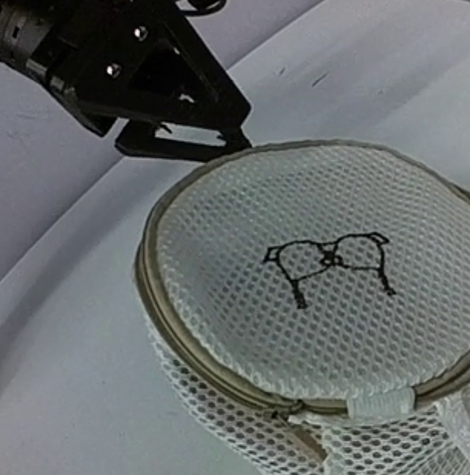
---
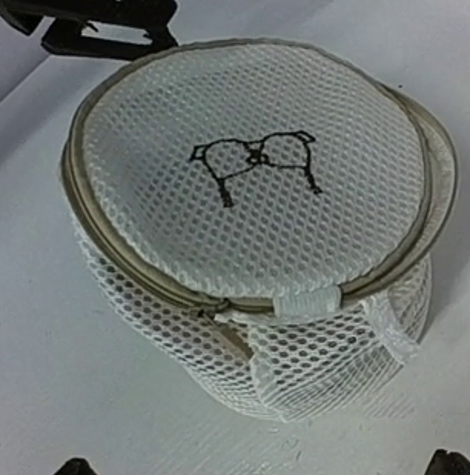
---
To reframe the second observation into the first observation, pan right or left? left
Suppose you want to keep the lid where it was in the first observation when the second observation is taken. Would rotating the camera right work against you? yes
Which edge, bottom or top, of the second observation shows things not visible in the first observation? bottom
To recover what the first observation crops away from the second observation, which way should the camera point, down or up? down
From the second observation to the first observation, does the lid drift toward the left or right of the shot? right
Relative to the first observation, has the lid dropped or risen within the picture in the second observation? risen
